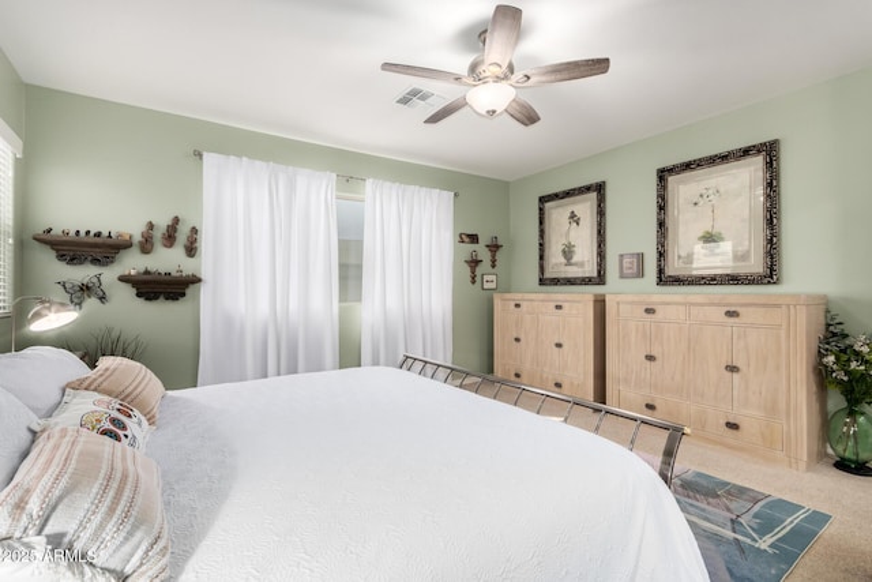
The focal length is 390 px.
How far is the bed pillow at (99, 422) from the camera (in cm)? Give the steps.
Edges: (31, 425), (146, 442)
Actual size ≈ 36.9 cm
Apparent size = √((146 − 31)² + (442 − 425)²) = 116 px
Depth = focal length × actual size / apparent size = 390 × 36.9 / 116 = 124.1 cm
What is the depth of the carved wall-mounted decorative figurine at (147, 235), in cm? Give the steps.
Edges: (148, 220), (147, 254)
Actual size ≈ 25.5 cm
Apparent size = √((148 − 147)² + (254 − 220)²) = 34 px
Depth = focal length × actual size / apparent size = 390 × 25.5 / 34 = 292.5 cm
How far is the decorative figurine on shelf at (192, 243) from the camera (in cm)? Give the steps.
Edges: (192, 225), (190, 257)
Actual size ≈ 25.5 cm
Apparent size = √((192 − 190)² + (257 − 225)²) = 32 px
Depth = focal length × actual size / apparent size = 390 × 25.5 / 32 = 310.8 cm
